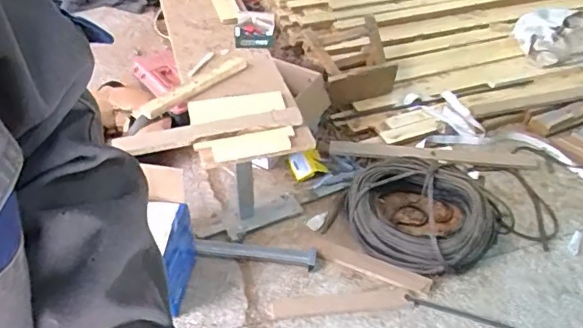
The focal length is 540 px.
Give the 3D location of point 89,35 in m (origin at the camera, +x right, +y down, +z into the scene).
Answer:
(-0.120, -0.076, 0.320)

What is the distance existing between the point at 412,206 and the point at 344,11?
3.714 feet

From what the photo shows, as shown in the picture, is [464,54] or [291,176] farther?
[464,54]

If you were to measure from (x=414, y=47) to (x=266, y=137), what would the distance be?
1.320 m

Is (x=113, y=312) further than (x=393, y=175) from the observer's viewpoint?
No

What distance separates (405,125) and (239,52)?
0.745 metres

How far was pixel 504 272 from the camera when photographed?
5.296 feet

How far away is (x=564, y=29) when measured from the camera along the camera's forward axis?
7.923ft

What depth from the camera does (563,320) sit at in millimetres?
1488

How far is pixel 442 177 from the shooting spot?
5.858ft

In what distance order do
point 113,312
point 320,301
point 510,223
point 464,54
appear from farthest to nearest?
point 464,54 > point 510,223 > point 320,301 > point 113,312

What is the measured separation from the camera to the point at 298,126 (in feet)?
4.581

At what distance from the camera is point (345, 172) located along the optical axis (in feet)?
6.367

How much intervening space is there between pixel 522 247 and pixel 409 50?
1.091 meters

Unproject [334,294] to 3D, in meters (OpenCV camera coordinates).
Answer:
(0.127, 0.380, 1.574)

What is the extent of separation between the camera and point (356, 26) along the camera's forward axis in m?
2.395

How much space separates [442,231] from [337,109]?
0.715 meters

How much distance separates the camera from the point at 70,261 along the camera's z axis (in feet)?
0.869

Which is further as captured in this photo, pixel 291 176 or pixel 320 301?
pixel 291 176

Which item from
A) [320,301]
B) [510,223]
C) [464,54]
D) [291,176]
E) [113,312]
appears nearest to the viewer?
[113,312]

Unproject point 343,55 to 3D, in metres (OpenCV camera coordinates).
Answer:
(0.221, -0.467, 2.308)

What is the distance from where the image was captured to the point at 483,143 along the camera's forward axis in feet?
6.665

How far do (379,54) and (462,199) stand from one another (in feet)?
2.788
